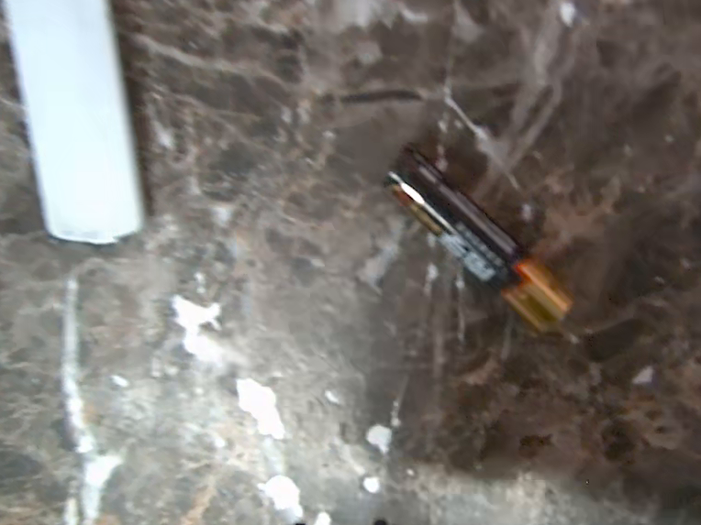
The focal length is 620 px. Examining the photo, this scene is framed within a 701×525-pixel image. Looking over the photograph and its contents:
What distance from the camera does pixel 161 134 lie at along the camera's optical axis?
5.53 inches

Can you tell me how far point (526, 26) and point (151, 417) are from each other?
0.392 feet

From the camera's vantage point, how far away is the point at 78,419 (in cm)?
15.7

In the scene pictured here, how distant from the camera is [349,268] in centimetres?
13.7

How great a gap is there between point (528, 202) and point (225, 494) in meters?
0.10

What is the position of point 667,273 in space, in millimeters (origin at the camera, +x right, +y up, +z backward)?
(62, -2, -124)

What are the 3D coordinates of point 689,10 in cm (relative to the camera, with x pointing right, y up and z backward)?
(6.4, 4.5, -11.5)

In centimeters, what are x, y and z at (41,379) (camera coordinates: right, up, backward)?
(-7.9, -2.7, -15.8)

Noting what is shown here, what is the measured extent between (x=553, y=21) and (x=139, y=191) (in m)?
0.10

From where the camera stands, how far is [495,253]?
0.12 metres

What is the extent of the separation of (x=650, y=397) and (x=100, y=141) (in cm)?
12.8

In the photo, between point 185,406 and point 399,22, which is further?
point 185,406

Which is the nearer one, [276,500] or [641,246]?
[641,246]

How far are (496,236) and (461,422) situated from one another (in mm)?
41

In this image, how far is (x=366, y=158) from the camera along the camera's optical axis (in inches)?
5.19

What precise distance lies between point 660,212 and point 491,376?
46 mm

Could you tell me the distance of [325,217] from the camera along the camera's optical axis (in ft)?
0.45

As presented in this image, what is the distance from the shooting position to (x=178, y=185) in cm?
14.2

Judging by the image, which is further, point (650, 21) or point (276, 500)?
point (276, 500)

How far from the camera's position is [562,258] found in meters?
0.13

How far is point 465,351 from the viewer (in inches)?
5.29
